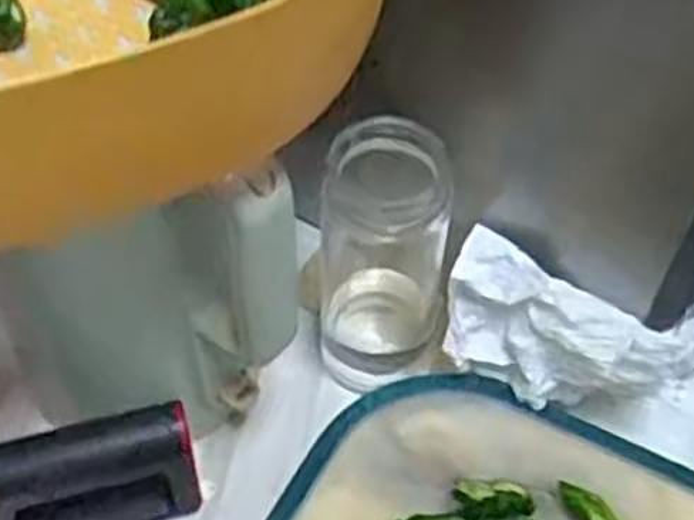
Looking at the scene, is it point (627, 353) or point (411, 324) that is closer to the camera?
point (627, 353)

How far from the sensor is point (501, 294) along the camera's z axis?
0.571 meters

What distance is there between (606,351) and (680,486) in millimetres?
94

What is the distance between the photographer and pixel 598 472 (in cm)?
57.9

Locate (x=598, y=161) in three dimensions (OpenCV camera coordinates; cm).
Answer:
(15.9, -6.2, 63.0)

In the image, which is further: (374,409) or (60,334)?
(374,409)

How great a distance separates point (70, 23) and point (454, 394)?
0.309m

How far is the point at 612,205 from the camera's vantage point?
651 millimetres

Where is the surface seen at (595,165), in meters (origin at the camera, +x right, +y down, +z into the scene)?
(0.157, -0.060, 0.632)

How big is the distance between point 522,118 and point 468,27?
0.077 m

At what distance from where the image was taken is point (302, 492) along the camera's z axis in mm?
568

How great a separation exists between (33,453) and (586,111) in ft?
1.215

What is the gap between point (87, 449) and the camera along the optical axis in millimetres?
526

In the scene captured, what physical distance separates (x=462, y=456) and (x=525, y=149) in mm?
200

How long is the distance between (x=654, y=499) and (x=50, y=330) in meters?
0.348

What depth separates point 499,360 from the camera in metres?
0.597

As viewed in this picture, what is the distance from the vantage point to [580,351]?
56.7 centimetres

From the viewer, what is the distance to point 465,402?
1.966ft

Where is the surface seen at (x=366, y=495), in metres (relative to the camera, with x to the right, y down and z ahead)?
(0.011, 0.132, 0.567)

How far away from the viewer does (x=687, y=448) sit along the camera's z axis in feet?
1.954
